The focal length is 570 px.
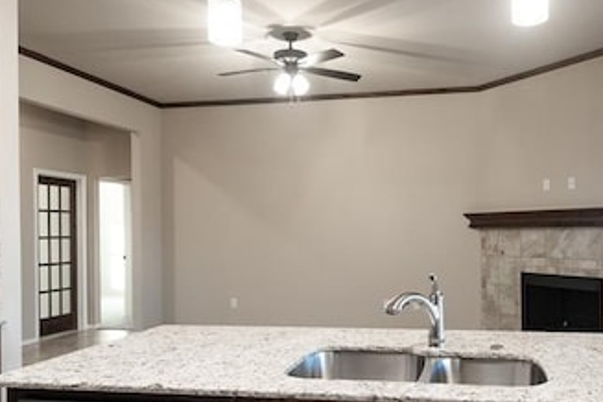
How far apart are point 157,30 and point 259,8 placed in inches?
38.8

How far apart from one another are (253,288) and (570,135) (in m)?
4.02

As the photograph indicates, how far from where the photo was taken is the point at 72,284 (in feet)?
25.1

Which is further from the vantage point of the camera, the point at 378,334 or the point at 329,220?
the point at 329,220

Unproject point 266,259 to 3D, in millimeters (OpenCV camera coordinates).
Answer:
(-398, 722, 6992)

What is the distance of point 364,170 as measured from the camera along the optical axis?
6672mm

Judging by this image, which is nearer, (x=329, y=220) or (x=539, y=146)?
(x=539, y=146)

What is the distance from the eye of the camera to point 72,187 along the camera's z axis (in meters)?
7.68

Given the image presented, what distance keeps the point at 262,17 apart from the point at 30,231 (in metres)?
3.91

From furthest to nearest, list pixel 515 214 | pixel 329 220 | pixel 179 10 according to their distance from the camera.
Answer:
pixel 329 220, pixel 515 214, pixel 179 10

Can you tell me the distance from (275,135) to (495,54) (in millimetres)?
2861

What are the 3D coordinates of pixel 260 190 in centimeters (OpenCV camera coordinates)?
(-46, -11, 705)

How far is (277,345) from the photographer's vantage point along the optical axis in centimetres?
206

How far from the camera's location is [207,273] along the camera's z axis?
721 centimetres

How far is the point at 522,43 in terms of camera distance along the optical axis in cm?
488

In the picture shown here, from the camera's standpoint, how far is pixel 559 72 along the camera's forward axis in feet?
17.5

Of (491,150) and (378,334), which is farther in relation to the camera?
(491,150)

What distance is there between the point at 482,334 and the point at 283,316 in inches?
194

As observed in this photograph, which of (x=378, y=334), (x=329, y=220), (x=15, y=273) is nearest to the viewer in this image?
(x=378, y=334)

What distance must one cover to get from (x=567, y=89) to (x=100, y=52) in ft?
14.4

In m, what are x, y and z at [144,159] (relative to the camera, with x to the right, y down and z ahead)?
(-1.84, -0.48, 7.17)

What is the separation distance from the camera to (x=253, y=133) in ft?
23.4

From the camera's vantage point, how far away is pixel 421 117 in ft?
21.3
